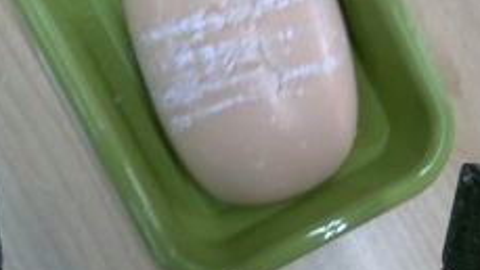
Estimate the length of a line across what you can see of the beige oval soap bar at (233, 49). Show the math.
True size ≈ 5.2 cm
Edge pixels: (145, 76), (340, 18)
Size in the image = √((340 − 145)² + (76 − 18)²) = 203 px
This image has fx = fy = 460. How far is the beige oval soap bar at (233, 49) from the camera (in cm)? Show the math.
Depth = focal length × true size / size in the image = 460 × 5.2 / 203 = 11.8 cm
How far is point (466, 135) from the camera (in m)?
0.157
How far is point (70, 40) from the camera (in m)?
0.121
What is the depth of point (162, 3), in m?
0.115
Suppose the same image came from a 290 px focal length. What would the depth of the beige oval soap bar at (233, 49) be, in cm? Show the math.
Depth = focal length × true size / size in the image = 290 × 5.2 / 203 = 7.4 cm
